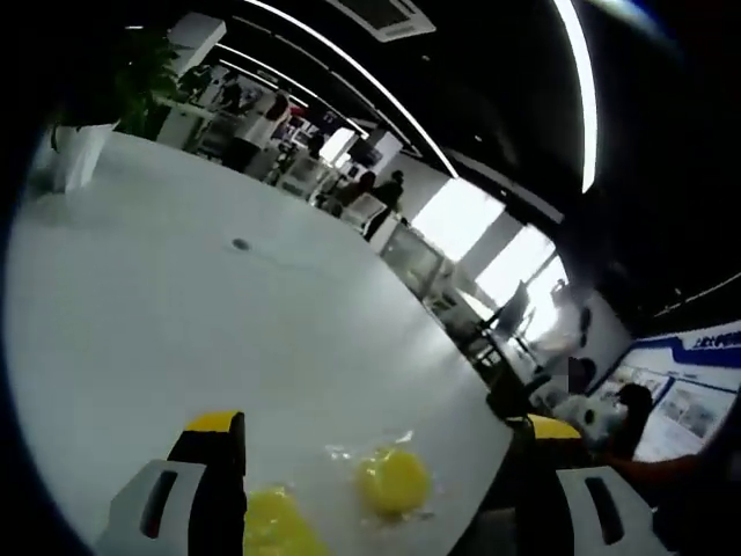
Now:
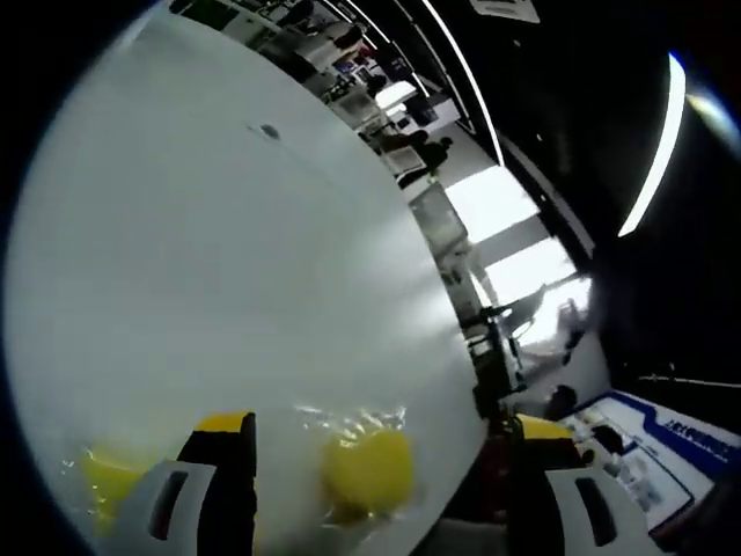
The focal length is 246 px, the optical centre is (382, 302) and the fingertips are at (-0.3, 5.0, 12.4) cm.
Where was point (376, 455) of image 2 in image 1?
[392, 472]
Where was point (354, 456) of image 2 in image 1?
[377, 476]
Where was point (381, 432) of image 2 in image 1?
[393, 453]
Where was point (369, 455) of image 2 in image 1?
[387, 473]
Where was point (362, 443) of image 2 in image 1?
[380, 464]
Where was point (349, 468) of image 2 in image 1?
[375, 487]
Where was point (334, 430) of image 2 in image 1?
[358, 459]
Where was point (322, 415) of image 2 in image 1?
[345, 451]
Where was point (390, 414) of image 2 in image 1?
[401, 438]
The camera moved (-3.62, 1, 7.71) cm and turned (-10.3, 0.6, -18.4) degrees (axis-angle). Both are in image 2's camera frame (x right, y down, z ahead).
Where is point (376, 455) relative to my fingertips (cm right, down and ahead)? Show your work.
Match in image 1: (392, 472)
Lens distortion: too large to triangulate
Estimated depth ≈ 16.1 cm
Right of the camera ≈ -0.5 cm
Down from the camera ≈ 11.6 cm
From the fingertips = (right, down, depth) - fingertips = (-0.5, 11.6, 16.1) - (-0.3, 5.0, 12.4) = (-0.2, 6.6, 3.7) cm
Between the fingers? no
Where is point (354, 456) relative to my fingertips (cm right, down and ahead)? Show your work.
Match in image 1: (377, 476)
Lens distortion: too large to triangulate
Estimated depth ≈ 14.9 cm
Right of the camera ≈ -2.0 cm
Down from the camera ≈ 11.0 cm
From the fingertips = (right, down, depth) - fingertips = (-2.0, 11.0, 14.9) - (-0.3, 5.0, 12.4) = (-1.7, 6.0, 2.5) cm
Between the fingers? no
